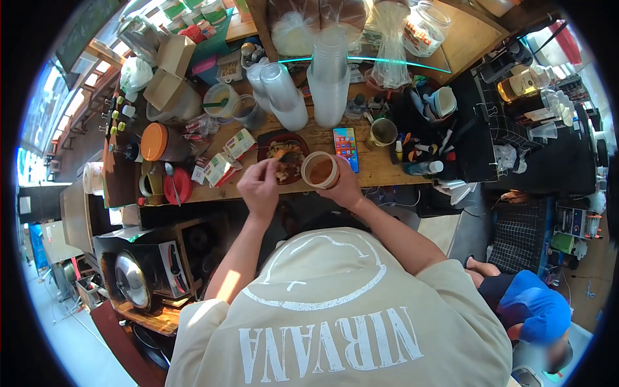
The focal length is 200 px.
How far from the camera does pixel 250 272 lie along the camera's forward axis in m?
0.384

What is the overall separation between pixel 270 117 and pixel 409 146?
0.468 meters

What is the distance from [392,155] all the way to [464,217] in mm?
1355

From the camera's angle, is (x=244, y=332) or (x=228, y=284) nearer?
(x=244, y=332)

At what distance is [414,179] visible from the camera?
2.043 feet

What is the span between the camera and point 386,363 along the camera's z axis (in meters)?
0.141

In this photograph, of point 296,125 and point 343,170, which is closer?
point 343,170

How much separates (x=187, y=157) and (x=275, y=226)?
91.3 centimetres

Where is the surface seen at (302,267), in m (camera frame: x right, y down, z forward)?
(-0.028, 0.111, 0.311)

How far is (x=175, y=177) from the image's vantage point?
1.938 ft

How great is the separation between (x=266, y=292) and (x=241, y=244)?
162 mm

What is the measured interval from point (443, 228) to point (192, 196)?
175.2 cm

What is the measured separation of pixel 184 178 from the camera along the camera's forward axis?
599mm

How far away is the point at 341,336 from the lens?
174 mm

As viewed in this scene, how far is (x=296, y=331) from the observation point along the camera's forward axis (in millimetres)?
189

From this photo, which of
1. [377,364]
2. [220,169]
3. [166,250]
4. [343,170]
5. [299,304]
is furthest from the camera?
[166,250]

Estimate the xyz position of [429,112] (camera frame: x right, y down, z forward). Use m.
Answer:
(0.307, -0.245, 0.457)

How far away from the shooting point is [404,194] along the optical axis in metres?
1.159

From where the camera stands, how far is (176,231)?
0.777m

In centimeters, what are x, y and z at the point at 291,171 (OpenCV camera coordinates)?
(-8.9, -8.8, 61.3)

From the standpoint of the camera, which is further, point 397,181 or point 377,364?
point 397,181

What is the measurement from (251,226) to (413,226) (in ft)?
4.670

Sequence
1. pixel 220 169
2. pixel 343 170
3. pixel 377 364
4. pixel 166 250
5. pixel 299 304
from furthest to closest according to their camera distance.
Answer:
pixel 166 250 > pixel 220 169 > pixel 343 170 > pixel 299 304 > pixel 377 364
